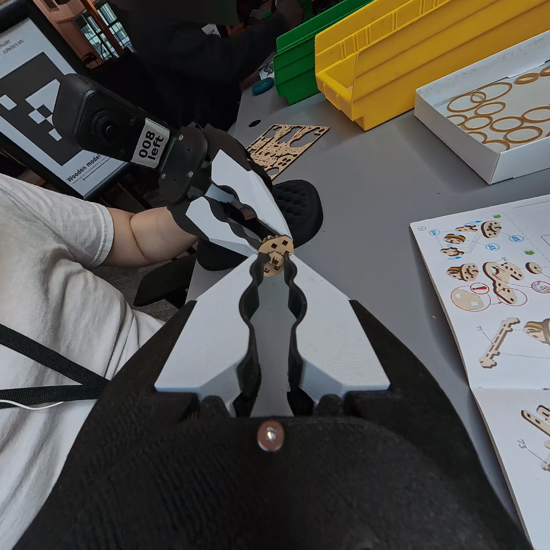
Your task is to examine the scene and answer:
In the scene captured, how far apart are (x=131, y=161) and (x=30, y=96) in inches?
21.02

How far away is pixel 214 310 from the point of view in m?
0.090

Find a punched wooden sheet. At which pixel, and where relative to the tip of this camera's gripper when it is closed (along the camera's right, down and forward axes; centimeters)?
(282, 143), offset (1.7, -24.1, 29.2)

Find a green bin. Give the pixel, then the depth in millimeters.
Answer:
(294, 59), 501 millimeters

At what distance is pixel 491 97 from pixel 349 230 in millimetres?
260

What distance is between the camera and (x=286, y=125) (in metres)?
0.486

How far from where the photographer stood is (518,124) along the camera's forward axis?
25.2 cm

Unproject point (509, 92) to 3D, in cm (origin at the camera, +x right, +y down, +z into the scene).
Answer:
(28.9, -22.4, 28.4)

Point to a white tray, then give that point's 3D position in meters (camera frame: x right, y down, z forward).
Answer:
[452,143], at (0.202, -0.150, 0.262)

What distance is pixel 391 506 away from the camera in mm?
41

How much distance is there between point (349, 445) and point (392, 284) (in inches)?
7.25

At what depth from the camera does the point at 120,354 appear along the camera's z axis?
0.973 feet

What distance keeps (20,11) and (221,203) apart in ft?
2.013

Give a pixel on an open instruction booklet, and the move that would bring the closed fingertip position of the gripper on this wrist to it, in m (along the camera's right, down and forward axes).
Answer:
(491, 282), offset (0.159, 0.019, 0.014)

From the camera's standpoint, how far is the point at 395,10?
0.396 m

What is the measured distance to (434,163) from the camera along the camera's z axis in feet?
0.882

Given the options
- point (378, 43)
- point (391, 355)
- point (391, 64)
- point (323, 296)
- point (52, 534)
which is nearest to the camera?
point (52, 534)

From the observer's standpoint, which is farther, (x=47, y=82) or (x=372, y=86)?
(x=47, y=82)

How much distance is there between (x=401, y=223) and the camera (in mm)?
240

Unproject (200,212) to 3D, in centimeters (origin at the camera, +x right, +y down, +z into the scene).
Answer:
(-6.5, -5.5, 20.4)
